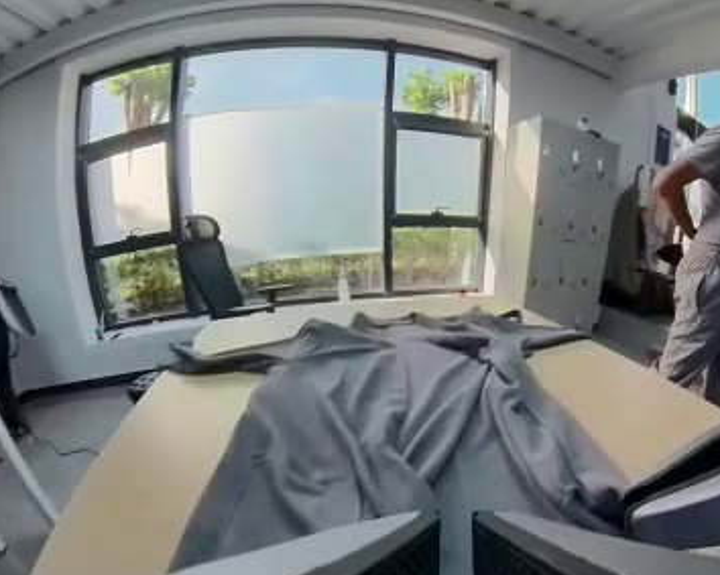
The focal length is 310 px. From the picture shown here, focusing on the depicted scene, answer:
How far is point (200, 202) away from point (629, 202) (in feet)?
12.364

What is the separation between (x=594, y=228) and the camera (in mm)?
2060

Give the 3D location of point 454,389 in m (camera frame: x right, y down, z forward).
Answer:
(0.145, 0.158, 0.446)

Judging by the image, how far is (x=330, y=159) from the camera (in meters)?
2.549

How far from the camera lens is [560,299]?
212.8 cm

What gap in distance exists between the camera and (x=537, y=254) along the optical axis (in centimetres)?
202.7

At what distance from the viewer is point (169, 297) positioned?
2.585 meters

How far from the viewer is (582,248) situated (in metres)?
2.077

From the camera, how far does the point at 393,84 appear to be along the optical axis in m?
2.423

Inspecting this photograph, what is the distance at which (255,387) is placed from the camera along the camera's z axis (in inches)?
20.99

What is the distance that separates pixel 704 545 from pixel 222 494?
385 millimetres

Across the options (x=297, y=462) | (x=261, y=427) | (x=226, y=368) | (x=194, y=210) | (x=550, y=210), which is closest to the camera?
(x=297, y=462)

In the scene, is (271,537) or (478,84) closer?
(271,537)

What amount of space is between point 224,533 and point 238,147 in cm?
271.0

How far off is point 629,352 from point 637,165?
2.061m

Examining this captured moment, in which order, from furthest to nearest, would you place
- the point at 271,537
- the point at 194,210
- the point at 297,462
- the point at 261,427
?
the point at 194,210 → the point at 261,427 → the point at 297,462 → the point at 271,537

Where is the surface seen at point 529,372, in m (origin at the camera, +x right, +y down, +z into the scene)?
(0.261, 0.127, 0.413)

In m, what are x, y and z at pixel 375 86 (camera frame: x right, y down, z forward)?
(0.047, -1.654, 2.448)

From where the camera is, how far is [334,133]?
98.77 inches

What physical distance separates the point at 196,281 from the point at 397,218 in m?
1.624

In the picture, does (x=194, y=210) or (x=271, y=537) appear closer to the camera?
(x=271, y=537)

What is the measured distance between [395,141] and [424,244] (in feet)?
2.980

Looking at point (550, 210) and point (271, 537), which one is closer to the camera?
point (271, 537)
